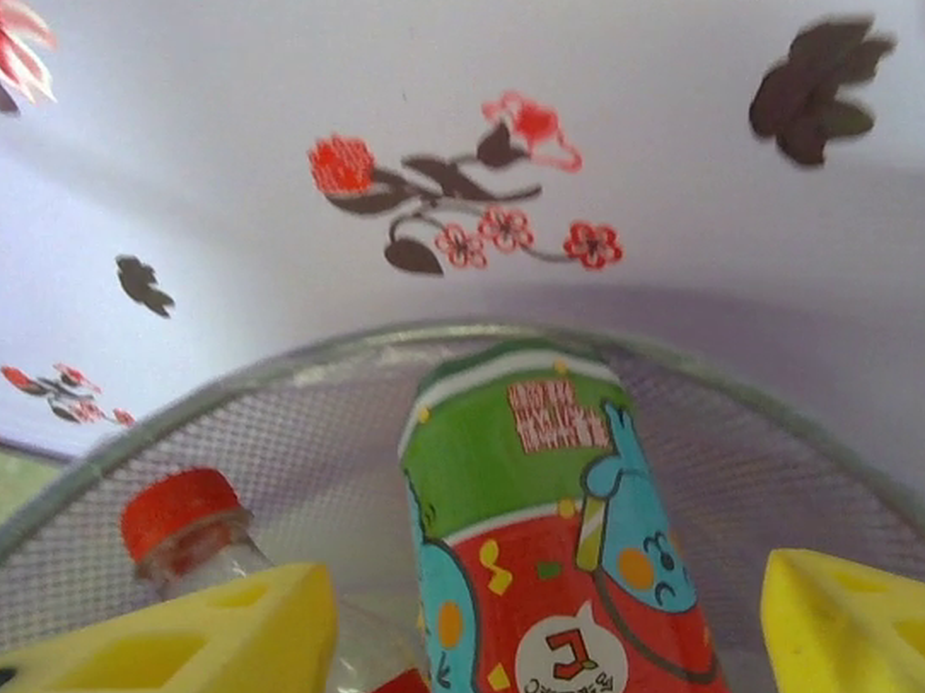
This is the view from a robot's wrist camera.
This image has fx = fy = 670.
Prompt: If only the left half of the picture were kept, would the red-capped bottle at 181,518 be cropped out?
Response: No.

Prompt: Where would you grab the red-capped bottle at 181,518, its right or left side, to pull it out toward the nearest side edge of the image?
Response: Left.

